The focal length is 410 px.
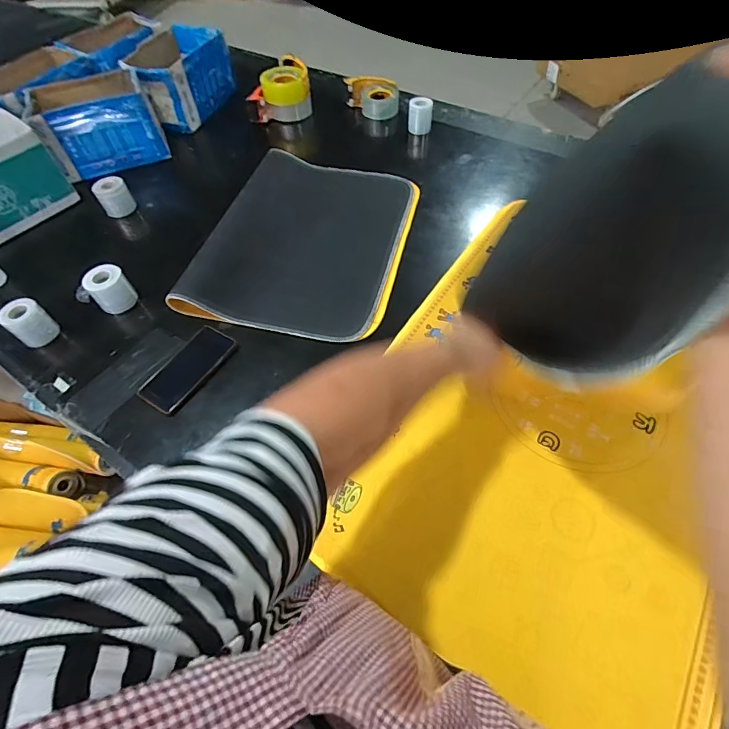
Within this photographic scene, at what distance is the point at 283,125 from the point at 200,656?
1312 mm

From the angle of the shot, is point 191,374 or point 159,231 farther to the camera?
point 159,231

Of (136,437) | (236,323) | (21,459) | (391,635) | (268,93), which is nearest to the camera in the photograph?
(391,635)

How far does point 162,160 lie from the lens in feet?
3.54

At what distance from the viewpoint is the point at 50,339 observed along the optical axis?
770mm

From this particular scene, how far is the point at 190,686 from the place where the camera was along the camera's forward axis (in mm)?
155

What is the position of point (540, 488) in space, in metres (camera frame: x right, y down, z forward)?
(0.229, 0.162, 0.529)

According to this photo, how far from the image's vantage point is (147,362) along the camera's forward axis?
27.99 inches

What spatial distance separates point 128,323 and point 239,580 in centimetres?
73.0

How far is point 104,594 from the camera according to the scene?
0.16 m

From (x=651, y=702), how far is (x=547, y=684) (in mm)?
95

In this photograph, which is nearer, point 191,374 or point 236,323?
point 191,374

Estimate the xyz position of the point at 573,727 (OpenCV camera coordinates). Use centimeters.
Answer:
(20.3, 35.1, 39.4)

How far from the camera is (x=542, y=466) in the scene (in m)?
0.55

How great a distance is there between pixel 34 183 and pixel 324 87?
77.6cm

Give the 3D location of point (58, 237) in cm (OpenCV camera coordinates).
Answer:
(-74.1, -30.8, 98.8)

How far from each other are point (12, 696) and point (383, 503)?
1.413ft

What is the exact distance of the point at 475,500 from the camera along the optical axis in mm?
526

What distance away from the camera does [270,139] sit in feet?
3.88

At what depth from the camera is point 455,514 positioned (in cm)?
51.7

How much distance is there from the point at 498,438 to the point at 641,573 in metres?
0.21

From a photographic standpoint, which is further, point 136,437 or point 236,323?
point 236,323

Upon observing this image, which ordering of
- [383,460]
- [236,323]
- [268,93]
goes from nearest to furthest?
[383,460] < [236,323] < [268,93]
